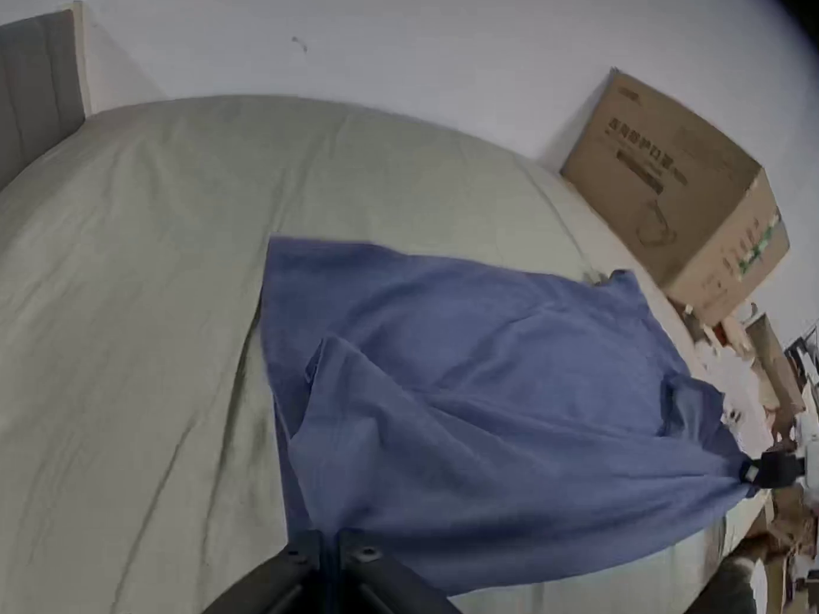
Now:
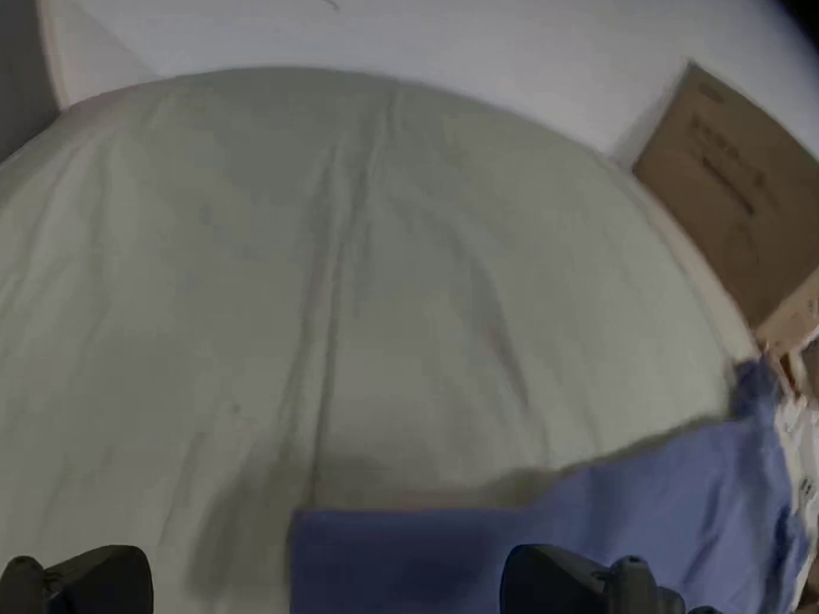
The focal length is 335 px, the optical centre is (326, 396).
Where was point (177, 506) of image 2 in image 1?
[213, 268]
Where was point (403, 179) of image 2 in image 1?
[329, 174]
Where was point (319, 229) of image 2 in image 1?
[279, 194]
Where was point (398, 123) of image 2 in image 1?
[338, 143]
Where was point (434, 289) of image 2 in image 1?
[329, 216]
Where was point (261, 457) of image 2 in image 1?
[248, 256]
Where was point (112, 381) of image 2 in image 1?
[185, 237]
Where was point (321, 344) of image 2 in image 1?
[275, 229]
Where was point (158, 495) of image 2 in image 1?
[205, 266]
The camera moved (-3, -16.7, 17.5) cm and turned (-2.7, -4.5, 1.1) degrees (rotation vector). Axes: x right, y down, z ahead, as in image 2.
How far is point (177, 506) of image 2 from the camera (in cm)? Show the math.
In image 1: (213, 268)
Lens distortion: too large to triangulate
Depth by eye ≈ 10.8 cm
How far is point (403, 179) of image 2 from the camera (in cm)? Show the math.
In image 1: (329, 174)
Lens distortion: too large to triangulate
Depth by eye ≈ 21.9 cm
